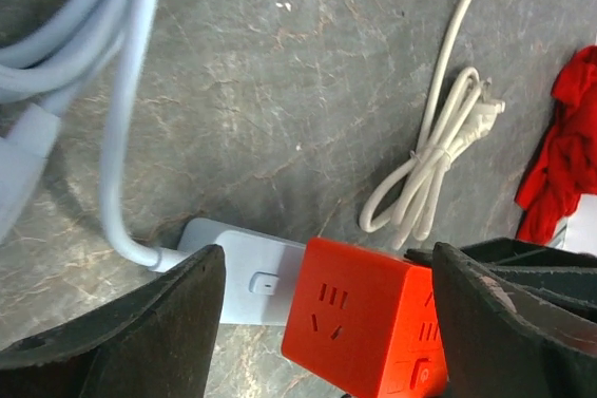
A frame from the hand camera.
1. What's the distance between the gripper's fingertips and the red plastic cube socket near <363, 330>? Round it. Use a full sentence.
The gap from the gripper tips to the red plastic cube socket near <363, 330> is around 5cm.
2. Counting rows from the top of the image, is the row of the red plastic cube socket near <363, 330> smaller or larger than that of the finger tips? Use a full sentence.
The row number is larger for the red plastic cube socket near <363, 330>.
